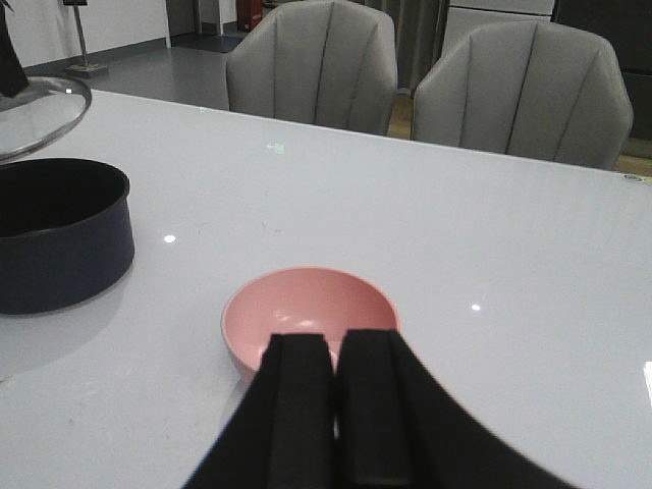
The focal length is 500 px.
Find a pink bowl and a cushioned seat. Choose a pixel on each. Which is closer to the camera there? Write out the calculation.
Pink bowl: at (302, 300), depth ≈ 43.7 cm
Cushioned seat: at (316, 63), depth ≈ 140.2 cm
Depths: 43.7 < 140.2
Answer: pink bowl
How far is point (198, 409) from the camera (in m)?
0.37
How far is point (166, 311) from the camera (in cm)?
46.7
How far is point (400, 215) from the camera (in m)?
0.66
